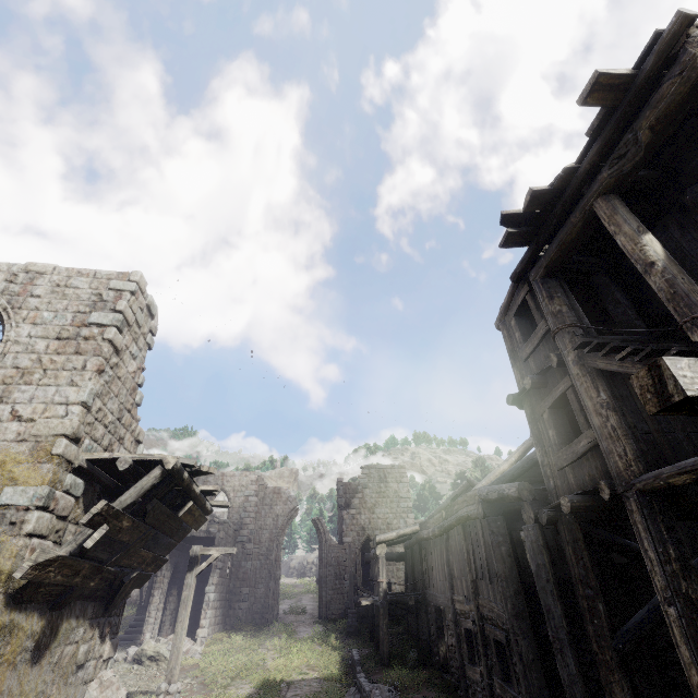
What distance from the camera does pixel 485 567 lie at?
9.99 m

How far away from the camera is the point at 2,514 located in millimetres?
6137

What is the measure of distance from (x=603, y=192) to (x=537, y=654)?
10.1 metres

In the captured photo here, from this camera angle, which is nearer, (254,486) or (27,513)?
(27,513)

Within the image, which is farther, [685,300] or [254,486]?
[254,486]

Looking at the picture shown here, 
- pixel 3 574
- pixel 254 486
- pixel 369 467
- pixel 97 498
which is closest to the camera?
pixel 3 574

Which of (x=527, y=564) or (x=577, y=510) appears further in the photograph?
(x=527, y=564)

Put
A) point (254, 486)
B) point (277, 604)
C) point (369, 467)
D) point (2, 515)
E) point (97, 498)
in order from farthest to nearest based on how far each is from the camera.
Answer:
point (369, 467)
point (254, 486)
point (277, 604)
point (97, 498)
point (2, 515)

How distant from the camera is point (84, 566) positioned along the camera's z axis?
6953 millimetres

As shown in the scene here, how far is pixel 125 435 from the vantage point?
958 centimetres

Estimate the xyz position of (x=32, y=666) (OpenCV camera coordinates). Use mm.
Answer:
(-5812, 5832, 6402)

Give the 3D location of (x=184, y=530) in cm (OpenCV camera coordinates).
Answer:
(-503, 556, 1070)

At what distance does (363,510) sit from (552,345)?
2562 cm

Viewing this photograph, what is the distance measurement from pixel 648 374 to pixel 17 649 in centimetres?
977

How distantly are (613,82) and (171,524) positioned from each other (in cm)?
1336

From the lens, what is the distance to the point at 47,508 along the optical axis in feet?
21.4

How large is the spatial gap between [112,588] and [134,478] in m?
3.08

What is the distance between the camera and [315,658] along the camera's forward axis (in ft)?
53.0

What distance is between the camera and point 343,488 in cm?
3581

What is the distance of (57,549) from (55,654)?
2.22 meters

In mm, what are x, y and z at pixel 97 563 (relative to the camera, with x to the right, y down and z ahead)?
(-5357, 4567, 7438)

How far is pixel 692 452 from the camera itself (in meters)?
6.09

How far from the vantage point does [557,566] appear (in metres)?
9.29
